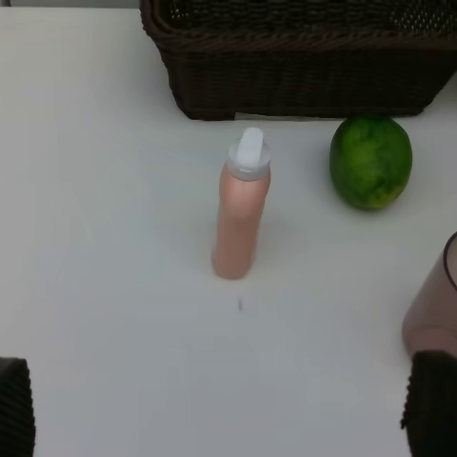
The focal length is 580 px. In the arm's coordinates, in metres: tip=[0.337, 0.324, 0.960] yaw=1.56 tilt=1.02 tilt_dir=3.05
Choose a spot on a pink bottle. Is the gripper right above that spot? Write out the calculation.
Pink bottle: pixel (246, 173)
Going straight down, the gripper lands: below the picture
Offset right in the picture ≈ 0.042 m
Offset up in the picture ≈ 0.183 m
Picture right, in the arm's axes = (cos(yaw), sin(yaw)) = (cos(1.56), sin(1.56)) = (0.011, 1.000)
Picture up, in the arm's axes = (-sin(yaw), cos(yaw)) = (-1.000, 0.011)
Move = offset right * picture right + offset up * picture up = 0.042 * (0.011, 1.000) + 0.183 * (-1.000, 0.011) = (-0.183, 0.044) m
Target = tip + move = (0.337, 0.324) + (-0.183, 0.044) = (0.154, 0.368) m
Distance to move = sqrt((-0.183)^2 + 0.044^2) = 0.188 m
Lined up (within 0.02 m)? 0.188 >= 0.02, so no
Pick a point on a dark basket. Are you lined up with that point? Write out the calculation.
Dark basket: pixel (268, 57)
Going straight down, the gripper lands: below the picture
Offset right in the picture ≈ 0.074 m
Offset up in the picture ≈ 0.338 m
Picture right, in the arm's axes = (cos(yaw), sin(yaw)) = (cos(1.56), sin(1.56)) = (0.011, 1.000)
Picture up, in the arm's axes = (-sin(yaw), cos(yaw)) = (-1.000, 0.011)
Move = offset right * picture right + offset up * picture up = 0.074 * (0.011, 1.000) + 0.338 * (-1.000, 0.011) = (-0.337, 0.078) m
Target = tip + move = (0.337, 0.324) + (-0.337, 0.078) = (0.000, 0.402) m
Distance to move = sqrt((-0.337)^2 + 0.078^2) = 0.346 m
Lined up (within 0.02 m)? 0.346 >= 0.02, so no
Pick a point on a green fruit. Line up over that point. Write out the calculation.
Green fruit: pixel (370, 157)
Going straight down, the gripper lands: below the picture
Offset right in the picture ≈ 0.151 m
Offset up in the picture ≈ 0.253 m
Picture right, in the arm's axes = (cos(yaw), sin(yaw)) = (cos(1.56), sin(1.56)) = (0.011, 1.000)
Picture up, in the arm's axes = (-sin(yaw), cos(yaw)) = (-1.000, 0.011)
Move = offset right * picture right + offset up * picture up = 0.151 * (0.011, 1.000) + 0.253 * (-1.000, 0.011) = (-0.251, 0.154) m
Target = tip + move = (0.337, 0.324) + (-0.251, 0.154) = (0.086, 0.478) m
Distance to move = sqrt((-0.251)^2 + 0.154^2) = 0.294 m
Lined up to begin with (within 0.02 m)? 0.294 >= 0.02, so no
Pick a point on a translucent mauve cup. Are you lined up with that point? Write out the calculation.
Translucent mauve cup: pixel (455, 314)
Going straight down, the gripper lands: below the picture
Offset right in the picture ≈ 0.161 m
Offset up in the picture ≈ 0.103 m
Picture right, in the arm's axes = (cos(yaw), sin(yaw)) = (cos(1.56), sin(1.56)) = (0.011, 1.000)
Picture up, in the arm's axes = (-sin(yaw), cos(yaw)) = (-1.000, 0.011)
Move = offset right * picture right + offset up * picture up = 0.161 * (0.011, 1.000) + 0.103 * (-1.000, 0.011) = (-0.101, 0.162) m
Target = tip + move = (0.337, 0.324) + (-0.101, 0.162) = (0.236, 0.486) m
Distance to move = sqrt((-0.101)^2 + 0.162^2) = 0.191 m
Lined up (within 0.02 m)? 0.191 >= 0.02, so no
